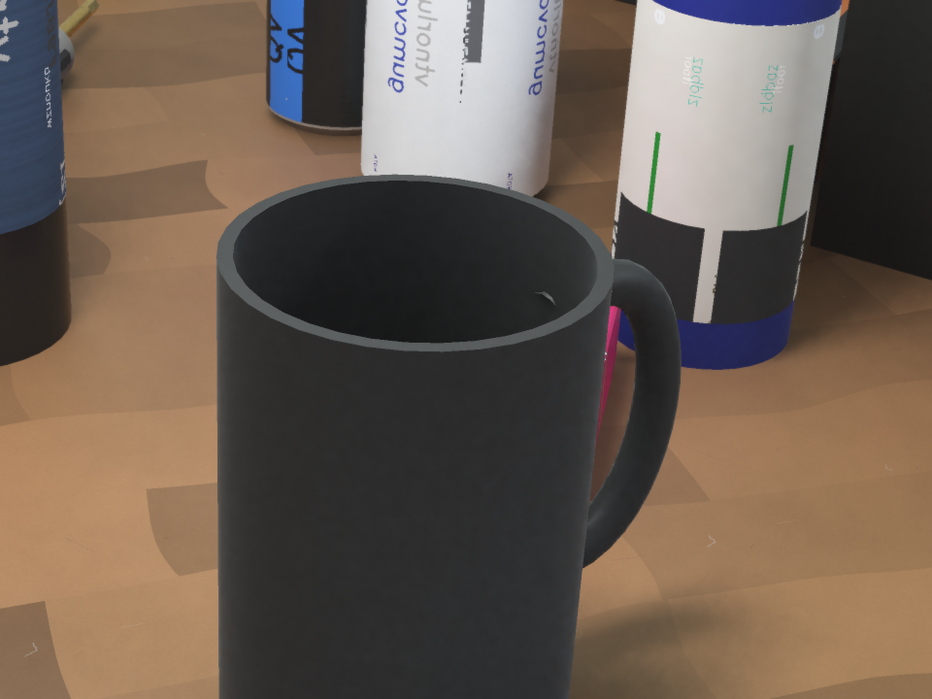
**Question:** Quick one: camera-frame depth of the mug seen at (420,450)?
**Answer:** 13.1 in

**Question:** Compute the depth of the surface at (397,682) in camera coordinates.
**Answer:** 14.1 in

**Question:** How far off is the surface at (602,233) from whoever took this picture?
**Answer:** 24.7 in

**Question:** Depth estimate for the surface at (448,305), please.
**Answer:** 15.7 in

